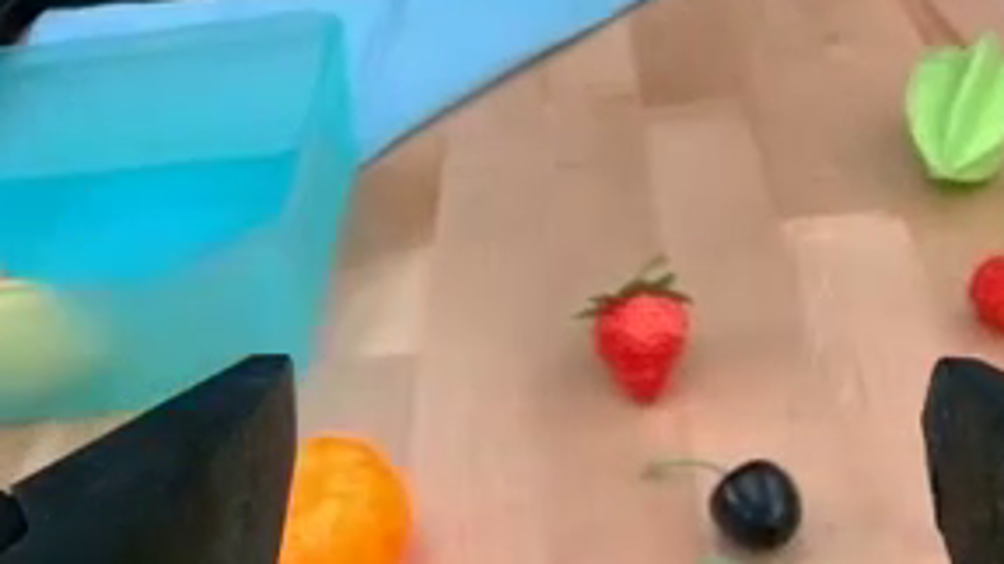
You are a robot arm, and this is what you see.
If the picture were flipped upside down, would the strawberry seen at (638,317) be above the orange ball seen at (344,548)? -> no
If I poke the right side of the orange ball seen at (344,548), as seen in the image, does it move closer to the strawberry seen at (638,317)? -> no
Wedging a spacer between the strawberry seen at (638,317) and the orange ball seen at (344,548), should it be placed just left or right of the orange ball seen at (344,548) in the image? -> right
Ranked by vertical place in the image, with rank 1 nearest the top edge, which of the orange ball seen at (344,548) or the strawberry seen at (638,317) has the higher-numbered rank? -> the orange ball
